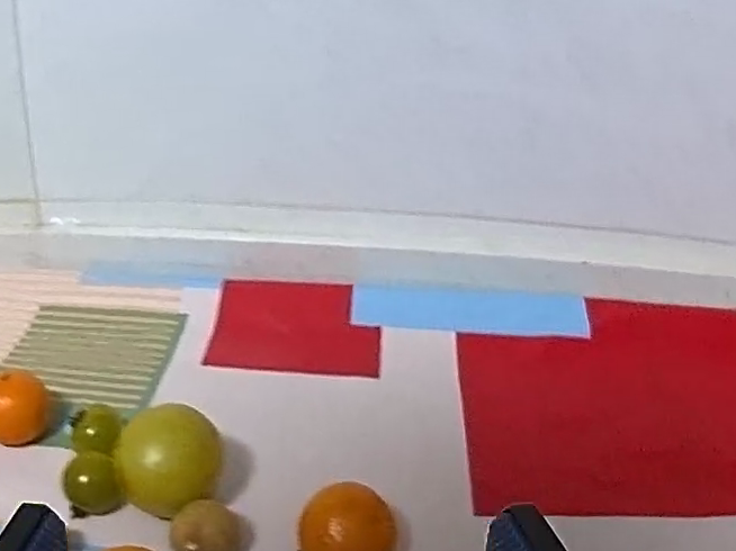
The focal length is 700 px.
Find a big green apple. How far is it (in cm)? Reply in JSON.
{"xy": [168, 459], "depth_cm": 28.5}
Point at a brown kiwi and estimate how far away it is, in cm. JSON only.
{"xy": [205, 531], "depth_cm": 27.1}
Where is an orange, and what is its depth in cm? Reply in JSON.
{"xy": [12, 407], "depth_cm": 33.5}
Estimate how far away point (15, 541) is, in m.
0.10
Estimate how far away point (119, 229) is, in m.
0.48
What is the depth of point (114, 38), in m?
0.42
